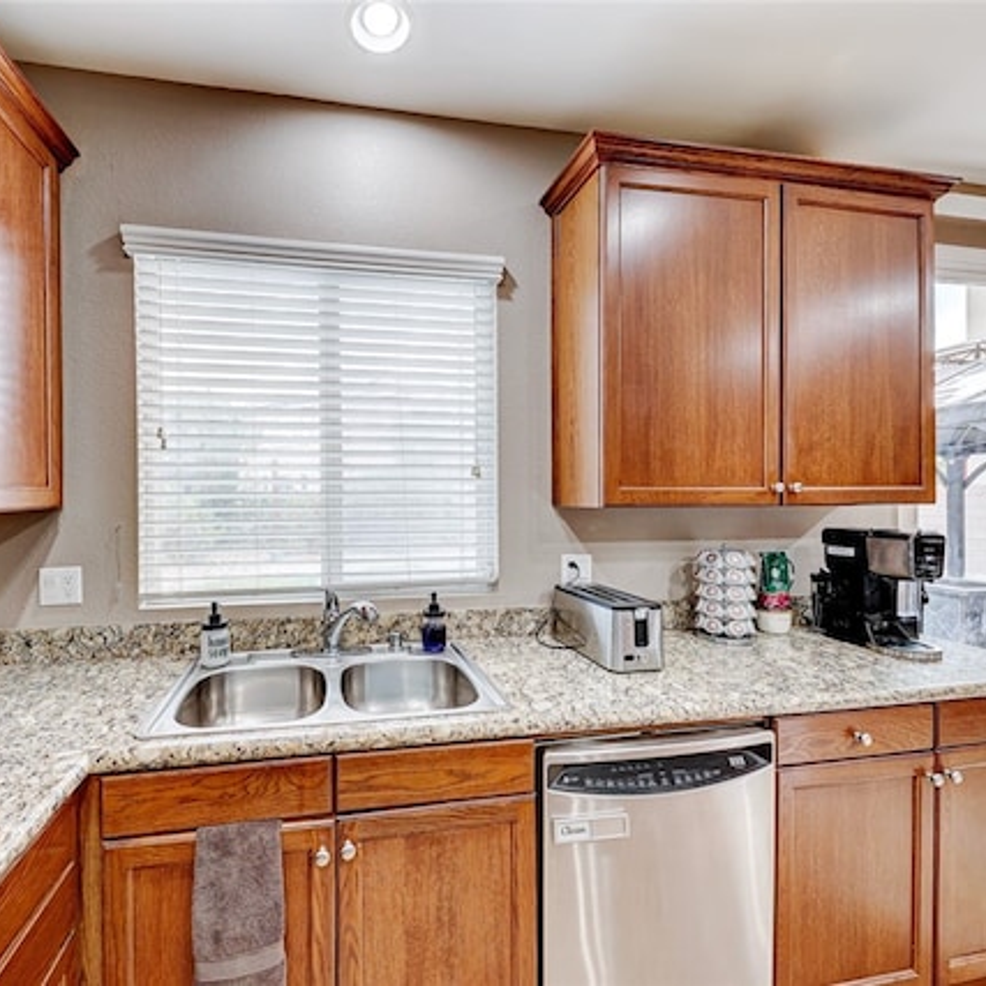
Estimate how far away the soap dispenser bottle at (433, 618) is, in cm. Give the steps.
Endpoints: (433, 591), (433, 653)
Actual size ≈ 18.4 cm
Size in pixels = 653 - 591 = 62 px
Focal length ≈ 610 px
Distance from the camera = focal length · actual size / size in pixels = 610 · 18.4 / 62 = 181.0 cm
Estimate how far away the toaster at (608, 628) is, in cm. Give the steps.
Endpoints: (553, 628), (662, 628)
Actual size ≈ 28.9 cm
Size in pixels = 662 - 553 = 109 px
Distance from the camera = focal length · actual size / size in pixels = 610 · 28.9 / 109 = 161.7 cm
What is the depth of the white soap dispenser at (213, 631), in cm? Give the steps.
Endpoints: (215, 601), (215, 668)
Actual size ≈ 18.5 cm
Size in pixels = 668 - 601 = 67 px
Distance from the camera = focal length · actual size / size in pixels = 610 · 18.5 / 67 = 168.4 cm
